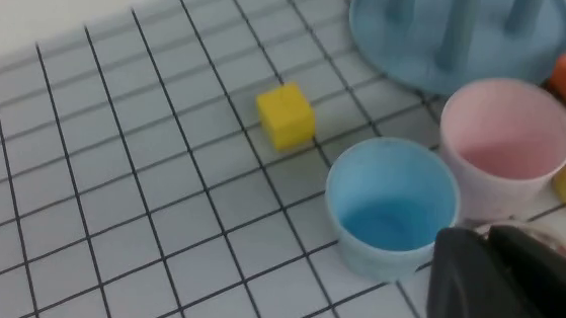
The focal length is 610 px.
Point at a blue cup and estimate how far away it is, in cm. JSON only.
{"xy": [391, 191], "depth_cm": 43.2}
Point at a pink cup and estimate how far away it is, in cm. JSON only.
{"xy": [501, 125], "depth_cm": 43.8}
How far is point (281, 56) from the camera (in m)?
0.545
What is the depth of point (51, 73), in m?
0.559
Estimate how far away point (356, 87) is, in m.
0.515
